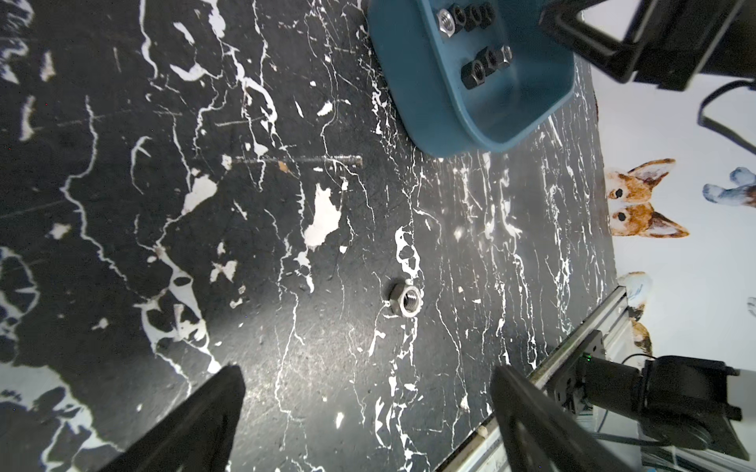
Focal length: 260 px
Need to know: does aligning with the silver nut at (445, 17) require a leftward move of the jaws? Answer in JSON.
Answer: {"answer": false}
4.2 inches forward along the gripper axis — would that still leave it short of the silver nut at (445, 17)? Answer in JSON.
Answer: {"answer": true}
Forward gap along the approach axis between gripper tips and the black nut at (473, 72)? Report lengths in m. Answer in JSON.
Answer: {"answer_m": 0.254}
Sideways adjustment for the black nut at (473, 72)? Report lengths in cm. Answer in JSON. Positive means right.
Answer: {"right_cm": 10.9}
